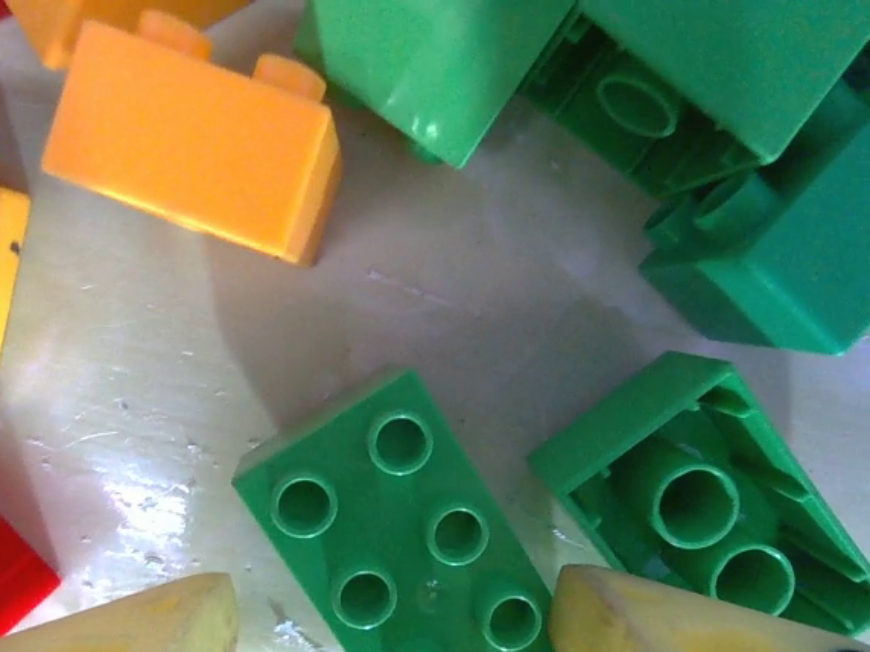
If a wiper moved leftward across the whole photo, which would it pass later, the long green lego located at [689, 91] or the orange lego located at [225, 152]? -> the orange lego
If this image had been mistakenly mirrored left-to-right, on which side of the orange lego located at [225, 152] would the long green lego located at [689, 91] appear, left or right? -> left
